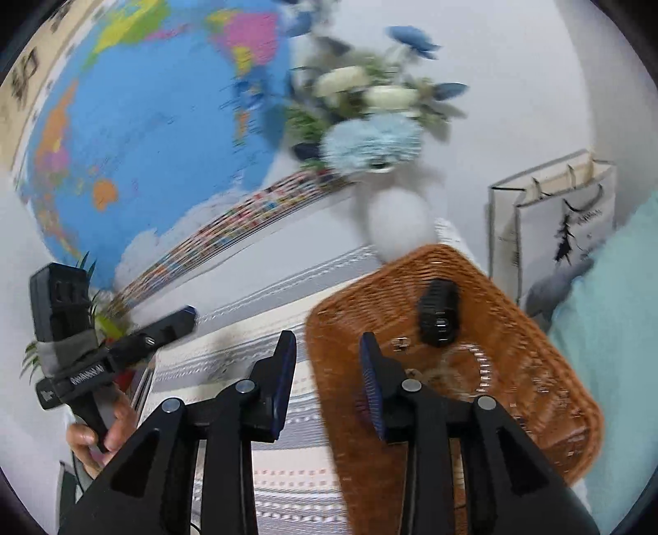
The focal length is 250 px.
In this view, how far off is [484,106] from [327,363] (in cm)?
44.8

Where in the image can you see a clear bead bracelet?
[479,362]

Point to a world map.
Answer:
[123, 144]

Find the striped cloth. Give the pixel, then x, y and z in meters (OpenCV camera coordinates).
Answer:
(288, 473), at (-0.044, 0.223, 0.215)

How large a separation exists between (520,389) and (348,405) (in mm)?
159

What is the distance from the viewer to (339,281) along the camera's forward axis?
417mm

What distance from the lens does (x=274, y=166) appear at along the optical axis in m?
0.360

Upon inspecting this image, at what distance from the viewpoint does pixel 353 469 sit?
0.497 feet

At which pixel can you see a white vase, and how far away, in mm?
[397,226], 301 mm

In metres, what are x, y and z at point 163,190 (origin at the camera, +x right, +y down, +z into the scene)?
(-0.293, -0.148, 0.364)

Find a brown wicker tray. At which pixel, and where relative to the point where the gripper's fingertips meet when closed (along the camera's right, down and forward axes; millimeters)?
[535, 350], offset (164, 24, 15)

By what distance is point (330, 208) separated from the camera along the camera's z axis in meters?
0.406

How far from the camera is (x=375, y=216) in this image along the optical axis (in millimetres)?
310

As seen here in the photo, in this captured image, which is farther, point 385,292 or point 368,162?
point 385,292

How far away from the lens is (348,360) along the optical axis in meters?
0.275

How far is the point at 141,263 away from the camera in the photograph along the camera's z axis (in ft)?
1.485

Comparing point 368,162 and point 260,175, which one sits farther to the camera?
point 260,175

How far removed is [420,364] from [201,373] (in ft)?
1.298

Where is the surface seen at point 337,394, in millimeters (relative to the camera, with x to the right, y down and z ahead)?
(9, 111, 214)

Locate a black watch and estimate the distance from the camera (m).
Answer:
(438, 312), 0.206 m

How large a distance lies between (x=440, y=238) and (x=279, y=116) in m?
0.303

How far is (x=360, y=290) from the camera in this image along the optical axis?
0.292 metres

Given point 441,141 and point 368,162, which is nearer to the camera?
point 368,162
